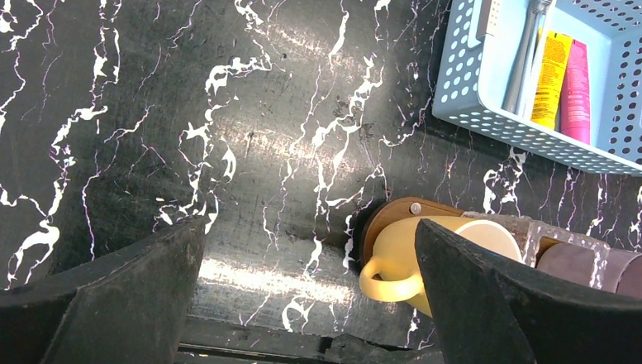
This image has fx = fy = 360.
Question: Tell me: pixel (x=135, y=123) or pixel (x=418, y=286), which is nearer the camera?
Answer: Pixel (x=418, y=286).

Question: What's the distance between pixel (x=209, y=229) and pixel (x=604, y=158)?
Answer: 40.5 cm.

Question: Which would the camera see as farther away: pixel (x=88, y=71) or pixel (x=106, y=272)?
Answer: Pixel (x=88, y=71).

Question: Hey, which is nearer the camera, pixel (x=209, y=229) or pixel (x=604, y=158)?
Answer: Pixel (x=209, y=229).

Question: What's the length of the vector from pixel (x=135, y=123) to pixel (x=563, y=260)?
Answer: 43.1 cm.

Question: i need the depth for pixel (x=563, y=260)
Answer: 37.1 cm.

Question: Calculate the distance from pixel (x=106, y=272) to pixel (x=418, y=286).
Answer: 20.0 cm.

